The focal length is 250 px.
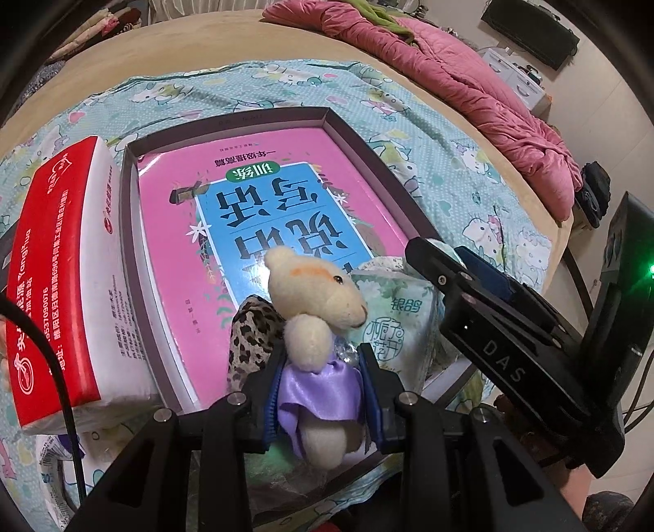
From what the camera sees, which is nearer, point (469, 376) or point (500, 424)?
point (500, 424)

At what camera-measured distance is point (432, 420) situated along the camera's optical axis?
0.211 ft

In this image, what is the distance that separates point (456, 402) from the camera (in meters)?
0.179

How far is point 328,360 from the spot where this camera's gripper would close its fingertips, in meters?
0.038

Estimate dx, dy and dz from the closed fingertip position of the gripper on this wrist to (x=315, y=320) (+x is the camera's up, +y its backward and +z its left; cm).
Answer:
(2.2, 3.4, 0.3)

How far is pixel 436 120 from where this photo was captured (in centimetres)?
35.8

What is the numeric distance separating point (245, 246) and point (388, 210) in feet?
0.464

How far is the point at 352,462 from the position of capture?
12.5cm

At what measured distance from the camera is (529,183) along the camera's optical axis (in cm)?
43.0

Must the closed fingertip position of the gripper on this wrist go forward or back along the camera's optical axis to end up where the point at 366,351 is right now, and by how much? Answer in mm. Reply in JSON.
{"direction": "back", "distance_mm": 23}

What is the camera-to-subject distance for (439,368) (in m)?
0.170

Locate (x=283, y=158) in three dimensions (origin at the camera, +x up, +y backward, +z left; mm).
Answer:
(126, -222, 41)

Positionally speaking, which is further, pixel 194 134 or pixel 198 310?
pixel 194 134

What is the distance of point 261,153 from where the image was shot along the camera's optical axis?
21.7cm

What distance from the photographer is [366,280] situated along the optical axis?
147 millimetres

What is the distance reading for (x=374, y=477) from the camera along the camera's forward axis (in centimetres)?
14.0

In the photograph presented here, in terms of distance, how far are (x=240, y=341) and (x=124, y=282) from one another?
79 millimetres

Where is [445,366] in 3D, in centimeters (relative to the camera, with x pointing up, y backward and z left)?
(-6.0, -16.8, -9.2)

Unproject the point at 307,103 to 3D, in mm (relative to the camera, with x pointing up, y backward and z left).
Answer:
(263, -291, 25)

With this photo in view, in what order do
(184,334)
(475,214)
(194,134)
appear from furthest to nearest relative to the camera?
1. (475,214)
2. (194,134)
3. (184,334)

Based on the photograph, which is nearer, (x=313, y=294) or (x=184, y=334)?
(x=313, y=294)

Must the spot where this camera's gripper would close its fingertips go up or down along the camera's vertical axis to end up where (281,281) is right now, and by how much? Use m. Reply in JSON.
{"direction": "up", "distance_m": 0.037}

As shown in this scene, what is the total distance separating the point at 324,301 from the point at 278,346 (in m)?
0.029

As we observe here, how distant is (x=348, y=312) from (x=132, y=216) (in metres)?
0.177

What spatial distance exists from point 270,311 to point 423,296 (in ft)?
0.278

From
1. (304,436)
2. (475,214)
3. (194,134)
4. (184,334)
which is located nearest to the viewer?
(304,436)
